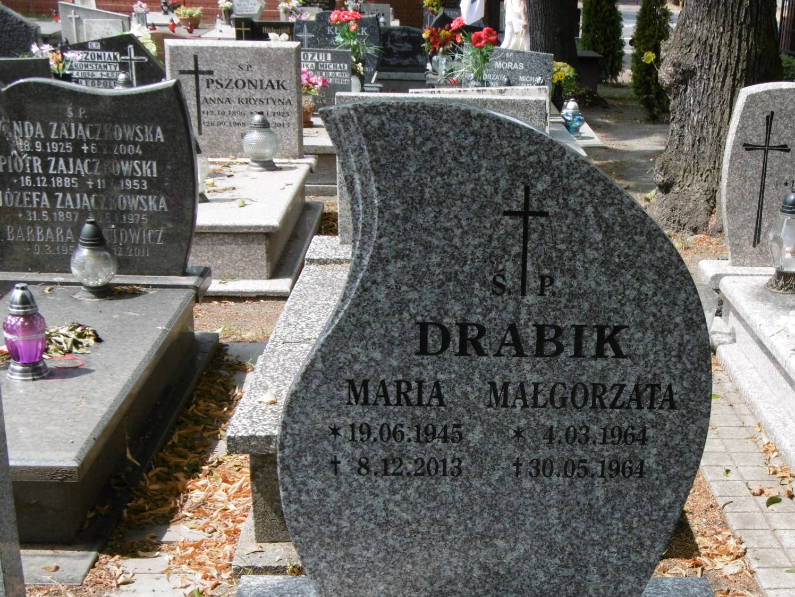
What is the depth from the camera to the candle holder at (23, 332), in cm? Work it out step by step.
Edges: (20, 283), (30, 380)
Real size parallel to the image plane: about 25.9 cm
Size in the image = sqrt((30 - 20)^2 + (380 - 283)^2) = 98 px
Focal length: about 1350 px
Depth = focal length * real size / size in the image = 1350 * 25.9 / 98 = 356.8 cm
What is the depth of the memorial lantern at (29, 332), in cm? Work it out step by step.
Edges: (21, 283), (29, 380)
Real size parallel to the image plane: about 25.8 cm
Size in the image = sqrt((29 - 21)^2 + (380 - 283)^2) = 97 px
Depth = focal length * real size / size in the image = 1350 * 25.8 / 97 = 359.1 cm
